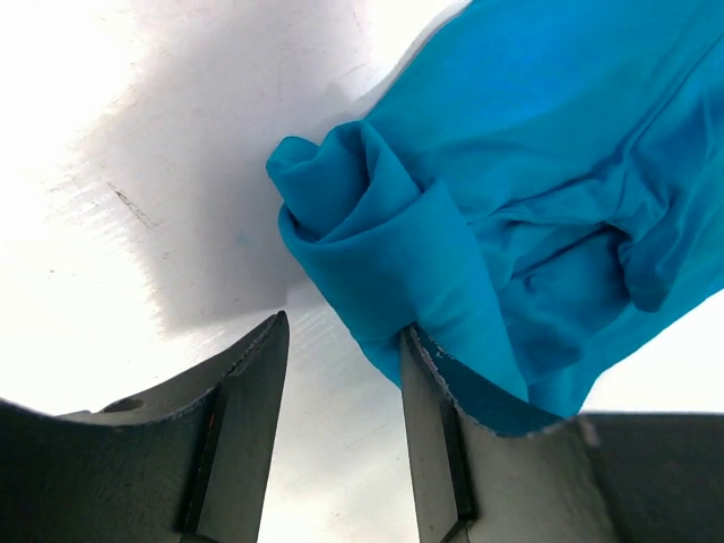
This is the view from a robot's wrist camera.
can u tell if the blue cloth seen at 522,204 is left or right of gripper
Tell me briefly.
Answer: To reach the blue cloth seen at 522,204, the hand has to go right.
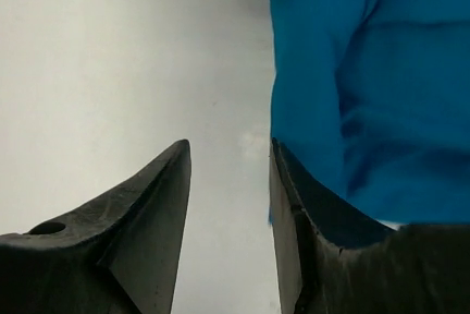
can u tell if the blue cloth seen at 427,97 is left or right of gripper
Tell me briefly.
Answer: To reach the blue cloth seen at 427,97, the hand has to go right.
